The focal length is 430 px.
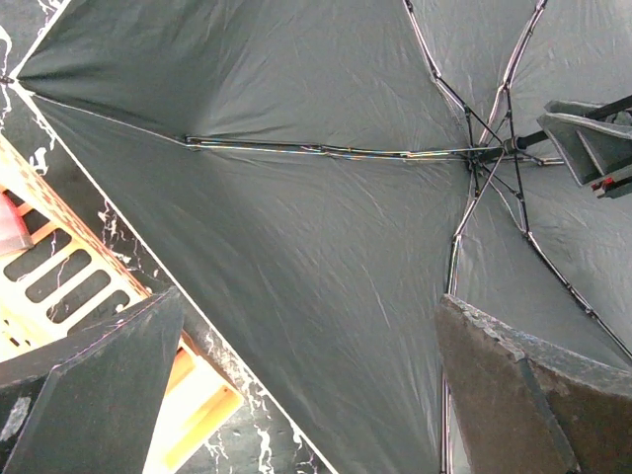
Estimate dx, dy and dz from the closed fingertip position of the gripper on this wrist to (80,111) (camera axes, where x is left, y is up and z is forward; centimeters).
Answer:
(12.0, 8.5, 7.3)

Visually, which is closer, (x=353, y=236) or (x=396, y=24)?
(x=353, y=236)

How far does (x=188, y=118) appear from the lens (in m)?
0.312

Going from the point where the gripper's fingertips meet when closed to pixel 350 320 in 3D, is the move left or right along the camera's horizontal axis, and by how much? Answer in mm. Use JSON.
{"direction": "right", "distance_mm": 32}

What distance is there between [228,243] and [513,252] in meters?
0.406

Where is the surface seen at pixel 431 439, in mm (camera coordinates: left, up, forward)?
(-101, -178, 372)

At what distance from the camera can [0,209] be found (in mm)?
325

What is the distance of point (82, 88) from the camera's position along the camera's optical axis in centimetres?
22.2

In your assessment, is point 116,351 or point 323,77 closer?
point 116,351

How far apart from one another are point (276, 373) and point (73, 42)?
0.203 m

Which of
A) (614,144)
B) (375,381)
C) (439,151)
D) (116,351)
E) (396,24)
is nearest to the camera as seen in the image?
(116,351)

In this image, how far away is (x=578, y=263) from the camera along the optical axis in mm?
577

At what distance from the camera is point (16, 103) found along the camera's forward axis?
353 mm

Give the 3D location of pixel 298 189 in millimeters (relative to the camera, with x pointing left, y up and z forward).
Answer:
(15, 41, 372)

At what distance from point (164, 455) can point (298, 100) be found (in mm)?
335

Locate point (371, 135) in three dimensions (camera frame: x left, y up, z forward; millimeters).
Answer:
(-59, 107, 452)

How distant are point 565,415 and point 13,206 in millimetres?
394

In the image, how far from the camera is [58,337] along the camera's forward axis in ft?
1.152

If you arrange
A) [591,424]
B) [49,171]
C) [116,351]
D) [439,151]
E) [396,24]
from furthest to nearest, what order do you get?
[439,151]
[396,24]
[49,171]
[116,351]
[591,424]

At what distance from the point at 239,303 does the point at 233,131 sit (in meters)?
0.160

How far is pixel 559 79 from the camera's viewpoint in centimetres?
57.6

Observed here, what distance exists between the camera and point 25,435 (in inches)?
2.65

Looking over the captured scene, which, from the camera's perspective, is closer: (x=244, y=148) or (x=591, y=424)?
(x=591, y=424)

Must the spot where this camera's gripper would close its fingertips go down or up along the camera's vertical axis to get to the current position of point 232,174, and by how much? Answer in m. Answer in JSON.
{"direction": "up", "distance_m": 0.068}

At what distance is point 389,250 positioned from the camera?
42.7 cm

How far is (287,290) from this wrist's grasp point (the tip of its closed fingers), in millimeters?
155

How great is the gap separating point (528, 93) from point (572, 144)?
0.188 m
